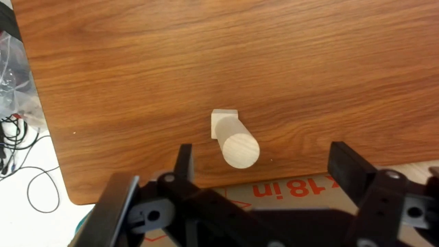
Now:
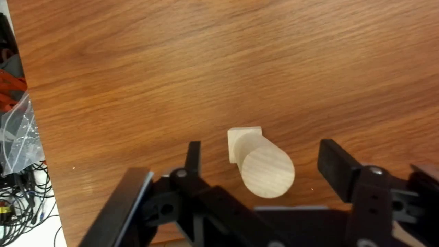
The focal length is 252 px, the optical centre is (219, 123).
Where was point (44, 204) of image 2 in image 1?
[14, 156]
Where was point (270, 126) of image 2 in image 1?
[244, 110]
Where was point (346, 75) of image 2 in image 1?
[307, 75]
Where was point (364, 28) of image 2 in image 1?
[325, 38]
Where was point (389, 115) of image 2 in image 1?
[333, 109]
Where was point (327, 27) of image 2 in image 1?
[297, 34]
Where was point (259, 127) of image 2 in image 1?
[236, 111]
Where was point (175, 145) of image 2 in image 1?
[166, 120]
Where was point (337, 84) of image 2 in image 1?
[300, 81]
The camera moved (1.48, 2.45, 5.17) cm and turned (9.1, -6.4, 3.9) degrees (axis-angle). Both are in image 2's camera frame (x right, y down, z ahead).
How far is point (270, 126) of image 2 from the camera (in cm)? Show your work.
Same point in image 1: (244, 110)
Lens distortion: small
Corrected for the turn = (244, 110) rotated by (-9.1, 6.4, -3.9) degrees = (273, 148)
Disparity in y = 148 - 126 = 22 px
Pixels from centre = 148 - 123 = 25 px
Depth = (focal length * move down - pixels from centre * move ahead) / disparity = (252 * 2.45 - 25 * 5.17) / 22 = (617.4 - 129.25) / 22 = 488.15 / 22 = 22.2 cm
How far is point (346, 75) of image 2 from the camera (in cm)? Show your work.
Same point in image 1: (307, 75)
Lens distortion: small
Corrected for the turn = (307, 75) rotated by (-9.1, 6.4, -3.9) degrees = (336, 107)
Disparity in y = 107 - 75 = 32 px
Pixels from centre = 107 - 123 = -16 px
Depth = (focal length * move down - pixels from centre * move ahead) / disparity = (252 * 2.45 - (-16) * 5.17) / 32 = (617.4 - (-82.72)) / 32 = 700.12 / 32 = 21.9 cm
